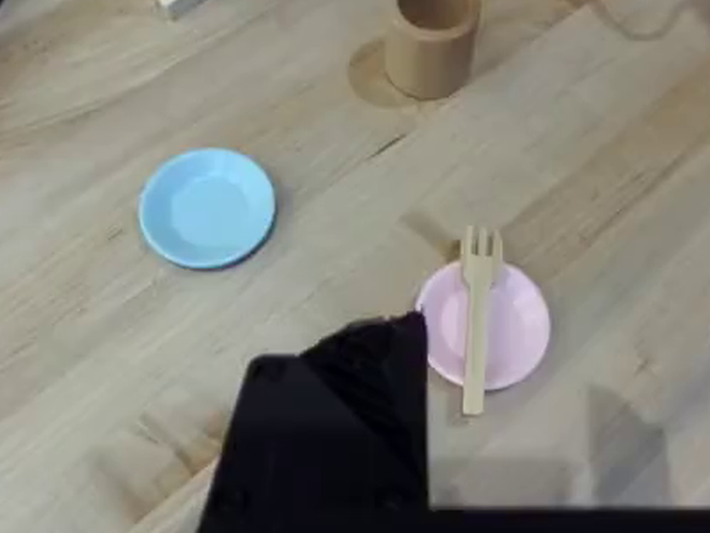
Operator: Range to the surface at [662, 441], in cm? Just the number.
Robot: 34.7
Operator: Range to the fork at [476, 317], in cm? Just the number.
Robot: 36.8
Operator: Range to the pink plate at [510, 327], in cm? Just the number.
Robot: 37.0
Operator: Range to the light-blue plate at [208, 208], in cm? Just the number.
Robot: 40.7
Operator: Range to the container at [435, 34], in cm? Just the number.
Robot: 38.6
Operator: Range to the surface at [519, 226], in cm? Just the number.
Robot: 40.0
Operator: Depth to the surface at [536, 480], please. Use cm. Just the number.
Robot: 34.3
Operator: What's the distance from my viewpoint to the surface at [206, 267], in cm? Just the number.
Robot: 38.6
